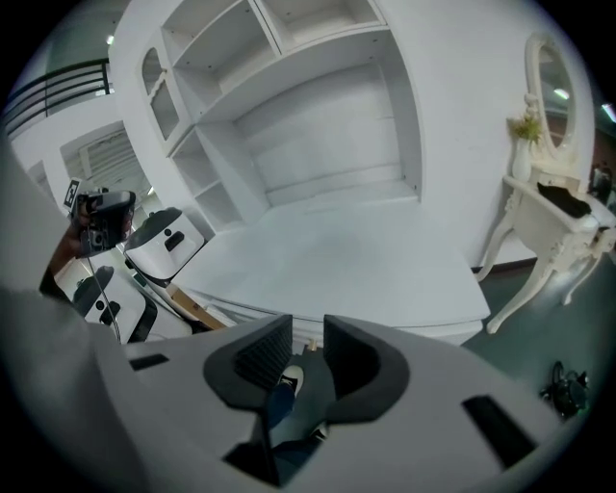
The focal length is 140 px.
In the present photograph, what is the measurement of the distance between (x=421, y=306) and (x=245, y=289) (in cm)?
36.4

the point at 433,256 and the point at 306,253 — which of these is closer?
the point at 433,256

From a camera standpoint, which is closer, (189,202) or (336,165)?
(336,165)

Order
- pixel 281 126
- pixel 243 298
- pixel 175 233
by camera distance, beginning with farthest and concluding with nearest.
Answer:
pixel 175 233
pixel 281 126
pixel 243 298

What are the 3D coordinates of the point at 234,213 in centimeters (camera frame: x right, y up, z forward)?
(-47.3, 21.3, 87.7)

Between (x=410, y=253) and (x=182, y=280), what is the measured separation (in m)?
0.79

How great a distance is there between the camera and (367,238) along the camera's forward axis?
0.34m

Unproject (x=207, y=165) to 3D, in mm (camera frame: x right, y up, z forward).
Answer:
(-577, 469, 681)

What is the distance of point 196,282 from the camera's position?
44.1 centimetres

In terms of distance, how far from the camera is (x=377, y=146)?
488 millimetres

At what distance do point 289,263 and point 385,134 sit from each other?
23.84 inches

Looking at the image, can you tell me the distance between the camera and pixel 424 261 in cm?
23.4

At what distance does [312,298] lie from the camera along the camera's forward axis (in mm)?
264

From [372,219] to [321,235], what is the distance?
0.15 metres

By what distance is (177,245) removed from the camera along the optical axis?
0.85 m

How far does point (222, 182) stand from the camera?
0.53 m

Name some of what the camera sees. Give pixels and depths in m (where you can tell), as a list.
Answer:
- drawer (423,330): 0.156 m
- small knob (313,344)

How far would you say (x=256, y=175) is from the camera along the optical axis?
70.5cm
